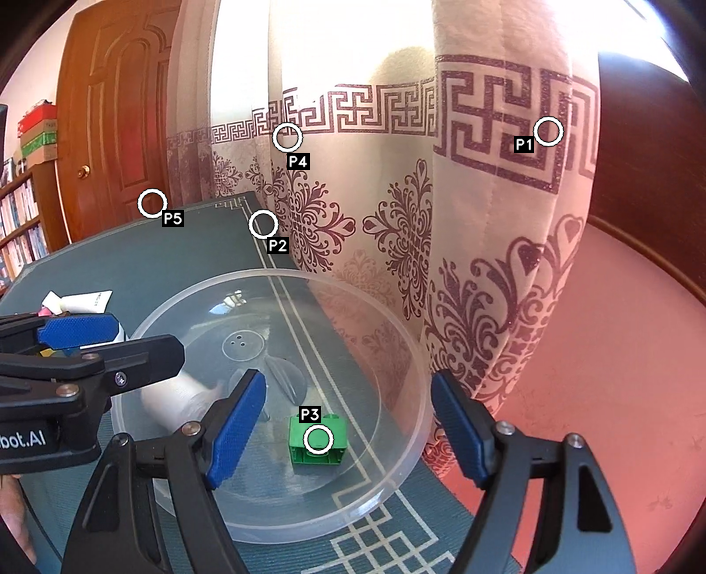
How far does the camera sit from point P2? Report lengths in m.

0.43

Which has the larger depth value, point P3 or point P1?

point P3

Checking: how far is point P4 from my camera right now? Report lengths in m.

0.22

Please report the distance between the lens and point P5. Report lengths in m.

1.08

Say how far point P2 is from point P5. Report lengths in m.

1.16

